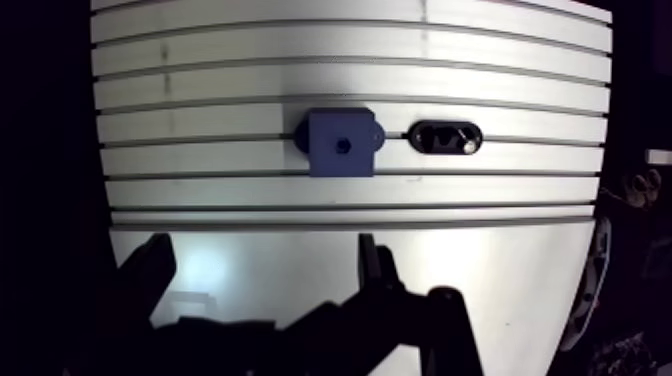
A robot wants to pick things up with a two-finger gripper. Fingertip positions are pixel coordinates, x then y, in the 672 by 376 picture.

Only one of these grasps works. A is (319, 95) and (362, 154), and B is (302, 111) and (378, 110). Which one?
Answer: B

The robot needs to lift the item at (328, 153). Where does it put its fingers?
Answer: [[303, 140], [377, 140]]

